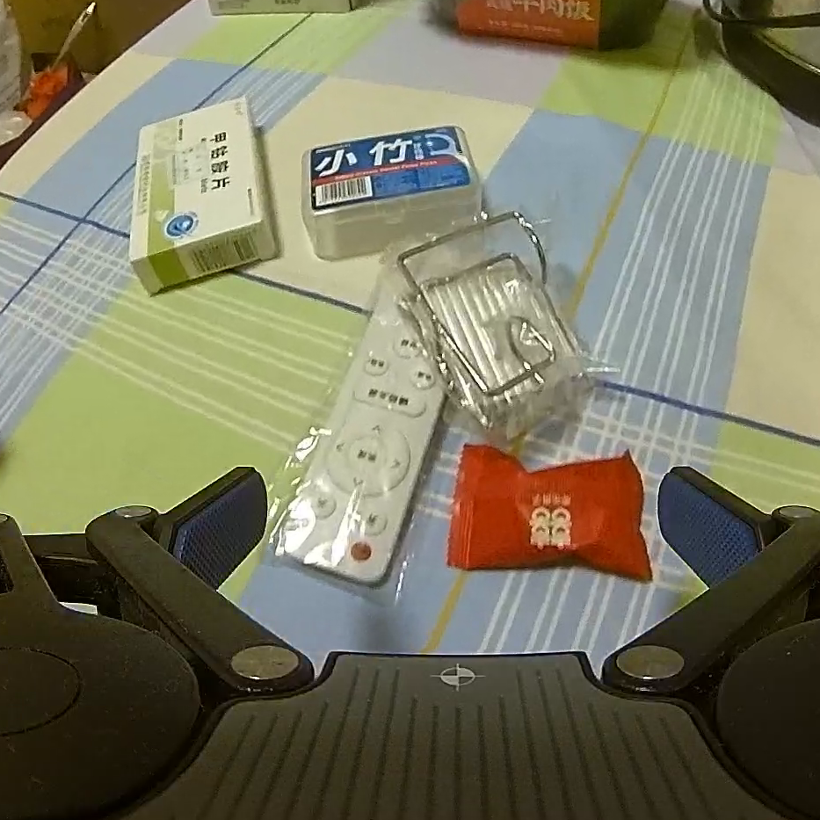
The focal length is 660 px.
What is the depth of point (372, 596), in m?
0.212
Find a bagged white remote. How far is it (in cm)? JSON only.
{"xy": [366, 454], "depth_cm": 23.4}
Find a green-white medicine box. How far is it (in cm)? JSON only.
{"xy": [204, 195], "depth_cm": 31.5}
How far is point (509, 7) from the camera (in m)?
0.408
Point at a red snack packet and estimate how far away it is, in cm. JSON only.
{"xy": [551, 520], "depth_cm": 21.1}
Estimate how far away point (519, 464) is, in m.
0.231
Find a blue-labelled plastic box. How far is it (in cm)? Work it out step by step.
Position in the image: (393, 186)
Endpoints: (302, 208), (478, 174)
Span in pixels = √((478 - 302)² + (208 - 174)²) = 179 px
True span ≈ 8.3 cm
Distance = focal length × true span / span in pixels = 660 × 8.3 / 179 = 30.6 cm
